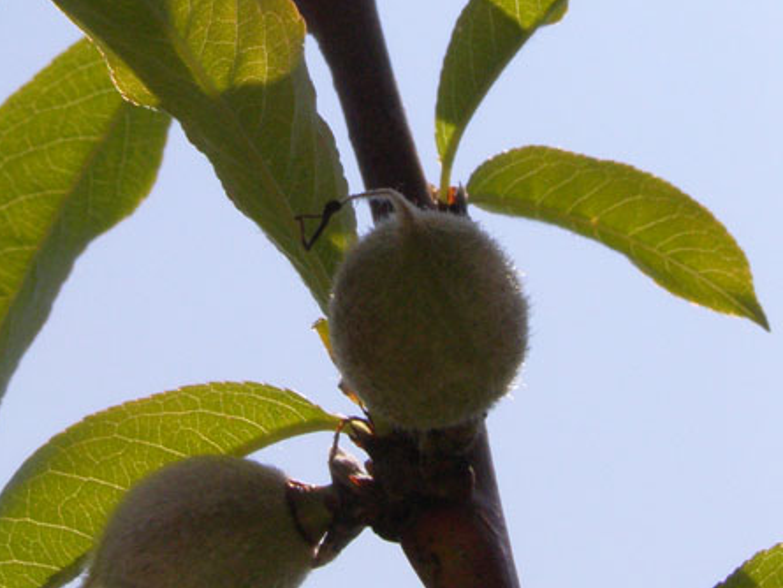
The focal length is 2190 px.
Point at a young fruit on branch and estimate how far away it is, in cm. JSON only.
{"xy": [203, 548], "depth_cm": 17.7}
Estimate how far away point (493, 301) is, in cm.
17.5
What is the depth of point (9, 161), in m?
0.245
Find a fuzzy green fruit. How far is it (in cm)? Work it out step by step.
Position in the image: (426, 319)
Edge pixels: (419, 208), (435, 426)
Apparent span = √((435 − 419)² + (426 − 208)²) = 219 px
Real span ≈ 1.7 cm
Distance = focal length × real span ÷ apparent span = 2190 × 1.7 ÷ 219 = 17.0 cm
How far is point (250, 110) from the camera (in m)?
0.188
